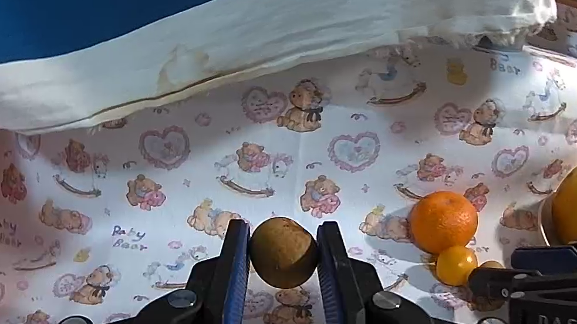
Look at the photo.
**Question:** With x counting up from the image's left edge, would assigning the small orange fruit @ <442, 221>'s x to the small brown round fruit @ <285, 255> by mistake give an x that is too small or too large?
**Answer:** Too large.

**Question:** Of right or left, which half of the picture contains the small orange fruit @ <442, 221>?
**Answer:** Right.

